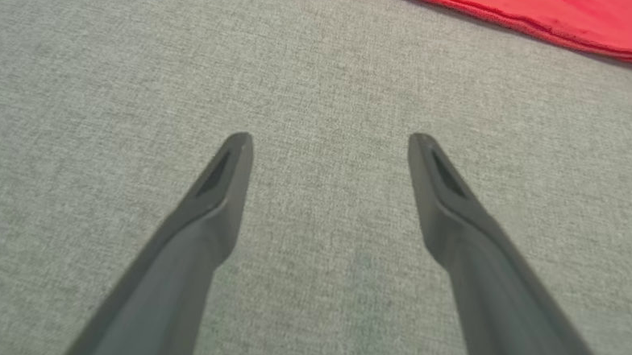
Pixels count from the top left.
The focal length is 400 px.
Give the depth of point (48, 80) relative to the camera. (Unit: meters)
0.157 meters

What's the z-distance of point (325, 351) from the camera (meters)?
0.130 meters

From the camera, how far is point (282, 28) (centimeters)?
19.2 centimeters

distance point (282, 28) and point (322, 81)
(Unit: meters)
0.040 meters

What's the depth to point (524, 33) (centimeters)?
22.0 centimeters

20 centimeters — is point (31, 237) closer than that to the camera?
yes

